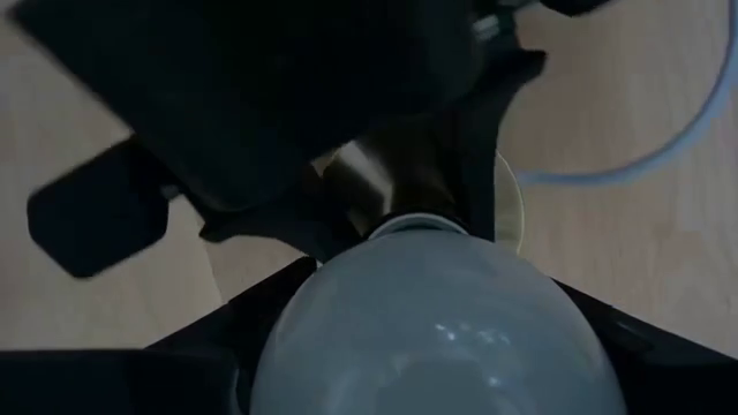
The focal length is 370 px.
**Question:** Taking 30 cm as the threshold, is point (375,166) beyond it from the camera?
**Answer:** No

**Question:** Let me know the depth of point (655,284). Give it in centimeters.
**Answer:** Approx. 18.2 cm

**Question:** I want to know how far point (151,269) is from the camera. Give it in centimeters.
**Answer:** Approx. 20.5 cm

**Question:** If you measured straight from point (375,166) to point (151,269) with a ruler, what would you get? Give it in centimeters.
**Answer:** Approx. 15.5 cm

**Question:** Can you tell if point (547,163) is closer to the camera than point (386,293)?
**Answer:** No

**Question:** What distance is point (13,238) from the camera at? Give it in centimeters.
**Answer:** Approx. 21.0 cm

**Question:** Quick one: depth of point (669,297)? Give it in centimeters.
**Answer:** Approx. 18.2 cm

